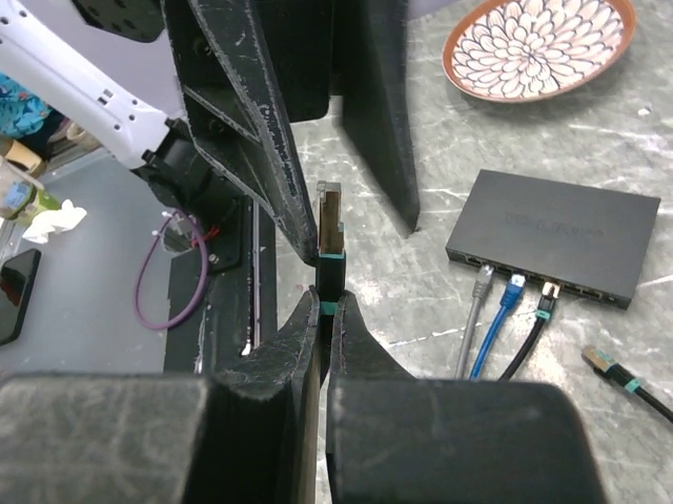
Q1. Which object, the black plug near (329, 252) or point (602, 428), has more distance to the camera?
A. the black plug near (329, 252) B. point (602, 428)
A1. B.

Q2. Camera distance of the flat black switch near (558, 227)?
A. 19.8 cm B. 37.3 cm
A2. B.

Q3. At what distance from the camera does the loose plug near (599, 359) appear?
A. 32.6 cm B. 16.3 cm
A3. A.

